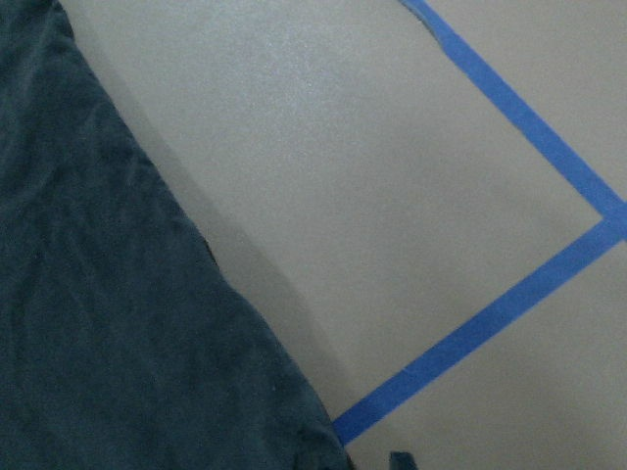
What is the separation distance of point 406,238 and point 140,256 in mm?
116

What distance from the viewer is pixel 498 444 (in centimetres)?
16.2

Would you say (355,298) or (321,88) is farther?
(321,88)

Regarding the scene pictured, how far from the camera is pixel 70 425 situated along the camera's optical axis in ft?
0.62

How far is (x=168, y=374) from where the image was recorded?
0.611 ft

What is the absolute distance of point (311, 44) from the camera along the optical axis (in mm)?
214

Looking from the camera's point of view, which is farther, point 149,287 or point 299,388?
point 149,287

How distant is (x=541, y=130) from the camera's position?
0.18 meters

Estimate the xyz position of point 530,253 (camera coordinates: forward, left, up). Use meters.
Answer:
(0.176, -0.084, -0.008)

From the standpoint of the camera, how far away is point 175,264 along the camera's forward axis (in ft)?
0.64

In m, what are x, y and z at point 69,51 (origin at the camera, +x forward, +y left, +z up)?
(0.229, 0.125, 0.093)

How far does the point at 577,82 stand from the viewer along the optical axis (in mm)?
186

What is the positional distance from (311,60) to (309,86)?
0.045ft

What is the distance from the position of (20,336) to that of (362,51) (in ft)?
0.67

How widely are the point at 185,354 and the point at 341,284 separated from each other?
0.231ft

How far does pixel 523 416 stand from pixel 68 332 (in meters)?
0.19

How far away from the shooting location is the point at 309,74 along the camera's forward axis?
0.21 meters

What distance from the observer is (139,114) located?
8.79 inches

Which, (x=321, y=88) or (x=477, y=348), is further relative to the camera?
(x=321, y=88)

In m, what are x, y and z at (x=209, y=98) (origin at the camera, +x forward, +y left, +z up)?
(0.218, 0.051, 0.065)

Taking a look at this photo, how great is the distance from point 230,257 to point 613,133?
0.16m
